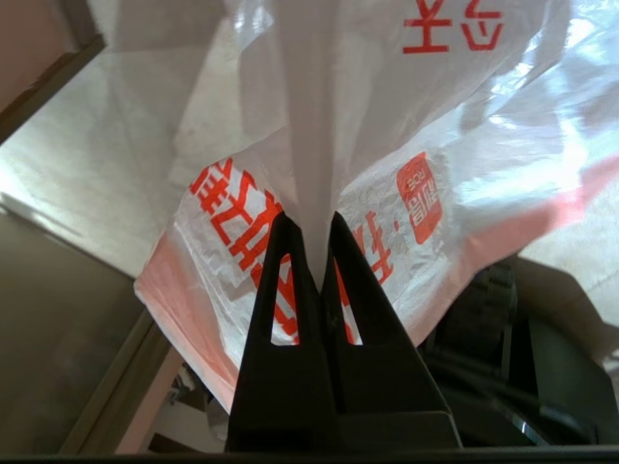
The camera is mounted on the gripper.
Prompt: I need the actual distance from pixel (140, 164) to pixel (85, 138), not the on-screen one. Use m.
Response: Somewhere around 0.094 m.

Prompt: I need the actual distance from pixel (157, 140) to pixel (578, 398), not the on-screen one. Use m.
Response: Somewhere around 0.561 m.

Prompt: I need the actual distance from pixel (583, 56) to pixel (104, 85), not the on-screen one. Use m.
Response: Somewhere around 0.490 m.

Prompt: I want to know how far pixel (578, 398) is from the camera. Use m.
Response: About 0.425 m from the camera.

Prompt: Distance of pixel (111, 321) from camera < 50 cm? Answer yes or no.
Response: no

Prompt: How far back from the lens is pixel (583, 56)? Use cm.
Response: It's roughly 29.4 cm from the lens.

